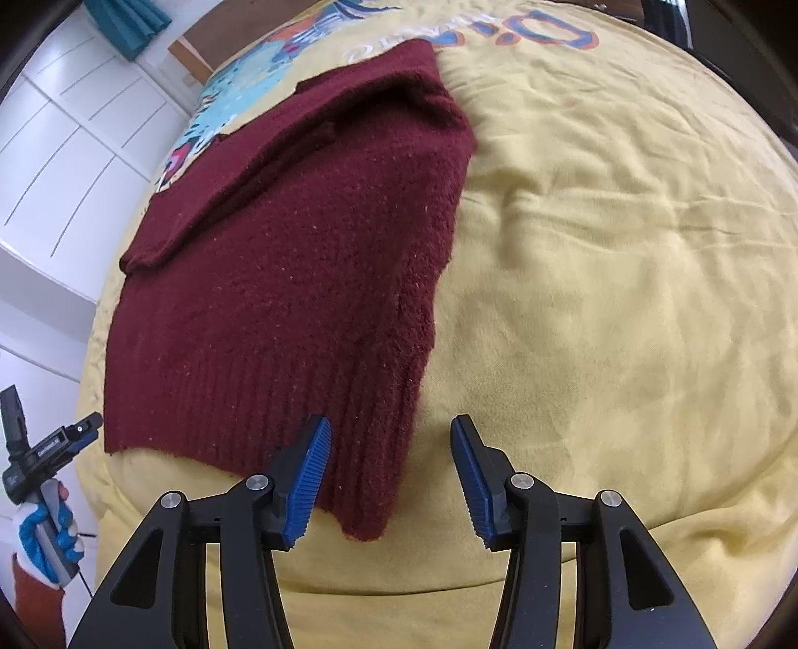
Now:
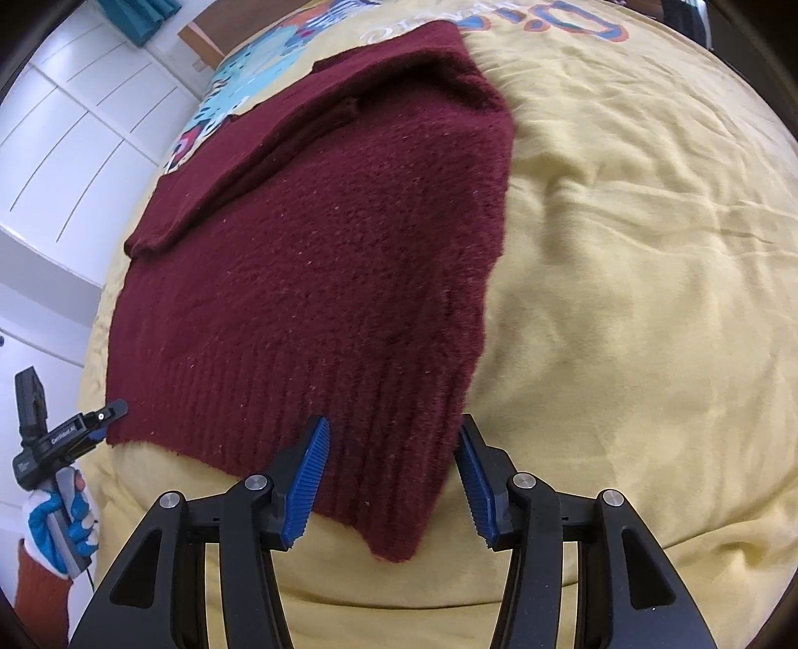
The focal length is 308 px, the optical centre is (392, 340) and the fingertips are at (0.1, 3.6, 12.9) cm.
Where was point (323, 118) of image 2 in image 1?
[304, 141]
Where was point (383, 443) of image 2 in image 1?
[352, 432]
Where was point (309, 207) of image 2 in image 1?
[291, 227]
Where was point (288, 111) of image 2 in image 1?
[272, 134]
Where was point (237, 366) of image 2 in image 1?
[228, 371]
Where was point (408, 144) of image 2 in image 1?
[378, 166]
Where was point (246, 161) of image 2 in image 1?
[234, 182]
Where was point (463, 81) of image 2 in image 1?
[430, 102]
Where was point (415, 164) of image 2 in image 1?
[383, 185]
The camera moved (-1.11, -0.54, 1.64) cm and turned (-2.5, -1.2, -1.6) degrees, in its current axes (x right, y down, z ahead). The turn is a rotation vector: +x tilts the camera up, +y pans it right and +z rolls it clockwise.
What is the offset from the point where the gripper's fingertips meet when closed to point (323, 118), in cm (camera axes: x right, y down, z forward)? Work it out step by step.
Match in image 1: (304, 141)
Lens distortion: too large to triangulate
Depth by eye ≈ 18.2 cm
Right of the camera ≈ -5.1 cm
Down from the camera ≈ -16.5 cm
Offset = (right, down, depth) − fingertips = (-5.1, -16.5, 18.2) − (0.1, 3.6, 12.9) = (-5.2, -20.1, 5.3) cm
Would the fingertips close on that exact spot? no
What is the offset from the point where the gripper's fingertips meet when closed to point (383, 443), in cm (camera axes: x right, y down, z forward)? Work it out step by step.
Match in image 1: (352, 432)
Lens distortion: small
Without the rotation = (352, 432) rotated by (2.5, 1.2, 1.6) degrees = (357, 416)
Parallax in y = 416 − 443 = -27 px
Pixels from centre = 416 − 340 = 76 px
Depth = (focal length × move down − pixels from centre × move ahead) ÷ parallax = (308 × (-0.54) − 76 × 1.64) ÷ (-27) = (-166.32 − 124.64) ÷ (-27) = -290.96 ÷ (-27) = 10.8 cm
Right of the camera ≈ -0.3 cm
Down from the camera ≈ 3.8 cm
Offset = (right, down, depth) − fingertips = (-0.3, 3.8, 10.8) − (0.1, 3.6, 12.9) = (-0.4, 0.2, -2.1) cm
Would the fingertips close on that exact spot? yes
